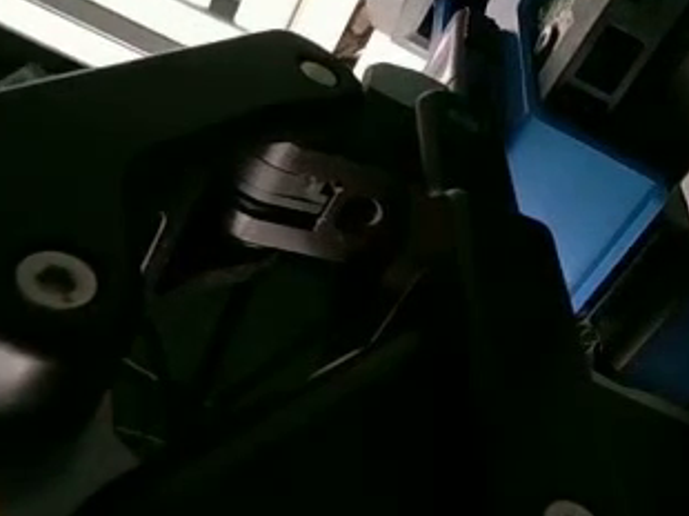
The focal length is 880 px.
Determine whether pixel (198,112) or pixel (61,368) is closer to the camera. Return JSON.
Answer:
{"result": "pixel (61,368)"}
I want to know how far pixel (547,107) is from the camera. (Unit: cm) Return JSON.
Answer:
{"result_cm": 11.8}
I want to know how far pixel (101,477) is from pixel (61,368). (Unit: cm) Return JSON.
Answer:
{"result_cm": 1.0}
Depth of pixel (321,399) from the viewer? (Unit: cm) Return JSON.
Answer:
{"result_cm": 7.8}
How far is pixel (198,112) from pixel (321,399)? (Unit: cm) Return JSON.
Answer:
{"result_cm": 3.6}
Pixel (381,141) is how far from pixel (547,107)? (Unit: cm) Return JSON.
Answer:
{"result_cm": 2.4}
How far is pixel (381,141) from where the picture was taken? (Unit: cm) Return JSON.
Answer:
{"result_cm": 11.4}
